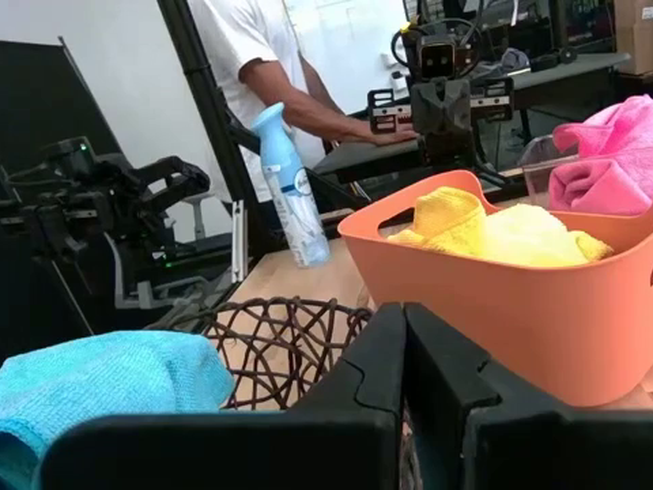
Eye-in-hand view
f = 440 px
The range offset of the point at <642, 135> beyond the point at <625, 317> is 10.0 in.
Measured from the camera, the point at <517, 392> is 2.4 in away.
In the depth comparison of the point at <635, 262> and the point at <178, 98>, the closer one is the point at <635, 262>.
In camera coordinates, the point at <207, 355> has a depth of 11.2 in.
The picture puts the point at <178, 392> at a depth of 10.0 in.
